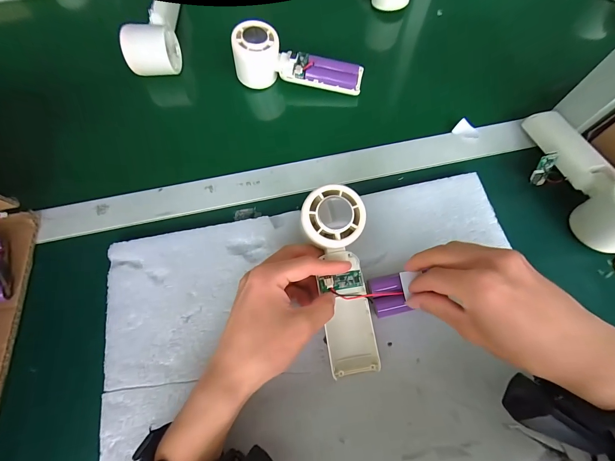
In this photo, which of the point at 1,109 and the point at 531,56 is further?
the point at 1,109

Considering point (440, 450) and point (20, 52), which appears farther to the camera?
point (20, 52)

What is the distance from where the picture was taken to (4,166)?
0.702 m

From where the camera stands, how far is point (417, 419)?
24.8cm

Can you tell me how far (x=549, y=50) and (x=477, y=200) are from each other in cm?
28.9

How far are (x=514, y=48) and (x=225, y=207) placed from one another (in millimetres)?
499

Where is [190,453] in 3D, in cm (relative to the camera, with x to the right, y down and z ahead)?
(-7.5, 14.2, 18.6)

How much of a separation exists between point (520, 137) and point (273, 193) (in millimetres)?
298

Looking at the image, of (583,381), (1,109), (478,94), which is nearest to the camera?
(583,381)

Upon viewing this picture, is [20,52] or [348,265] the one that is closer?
[348,265]

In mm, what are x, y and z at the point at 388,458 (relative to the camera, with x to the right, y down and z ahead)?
(66, 186, 239)

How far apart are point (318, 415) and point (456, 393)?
0.392 feet

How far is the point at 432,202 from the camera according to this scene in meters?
0.314

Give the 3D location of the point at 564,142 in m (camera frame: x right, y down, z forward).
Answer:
(0.280, -0.096, 0.318)

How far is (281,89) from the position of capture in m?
0.400

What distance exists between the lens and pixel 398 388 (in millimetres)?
258

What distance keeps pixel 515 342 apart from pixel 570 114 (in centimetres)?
29.8

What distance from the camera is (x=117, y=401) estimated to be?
0.840 ft

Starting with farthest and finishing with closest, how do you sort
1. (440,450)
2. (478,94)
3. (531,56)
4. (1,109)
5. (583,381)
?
(1,109)
(478,94)
(531,56)
(440,450)
(583,381)

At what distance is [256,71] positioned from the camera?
0.372 m

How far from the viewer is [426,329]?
0.267 meters

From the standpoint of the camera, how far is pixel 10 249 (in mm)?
311

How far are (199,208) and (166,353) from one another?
15.4cm
